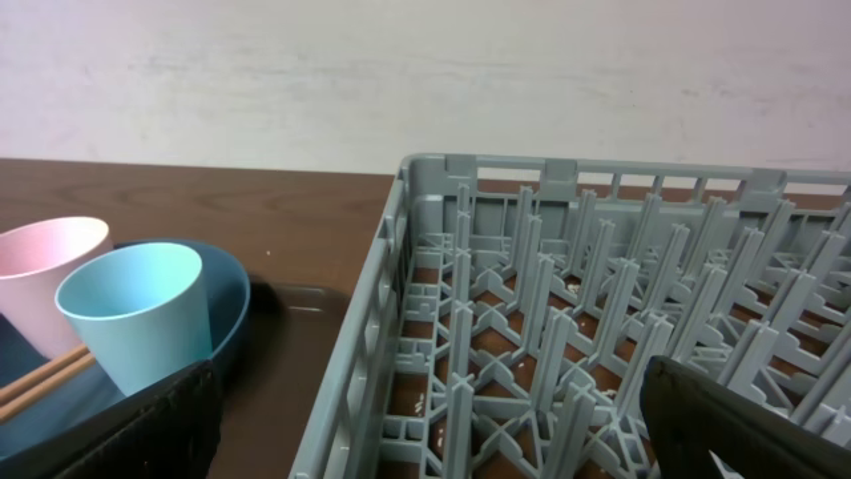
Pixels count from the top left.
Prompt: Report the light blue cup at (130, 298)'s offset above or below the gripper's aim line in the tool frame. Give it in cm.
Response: Down by 8.4 cm

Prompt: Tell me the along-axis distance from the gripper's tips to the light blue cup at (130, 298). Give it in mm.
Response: 168 mm

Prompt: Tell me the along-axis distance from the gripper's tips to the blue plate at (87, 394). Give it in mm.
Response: 141 mm

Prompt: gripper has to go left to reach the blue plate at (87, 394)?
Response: Yes

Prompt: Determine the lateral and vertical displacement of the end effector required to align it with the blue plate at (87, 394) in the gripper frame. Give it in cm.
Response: Left by 22.2 cm, then down by 14.1 cm

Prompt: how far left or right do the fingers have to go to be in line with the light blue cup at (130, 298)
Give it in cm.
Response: Left by 19.4 cm

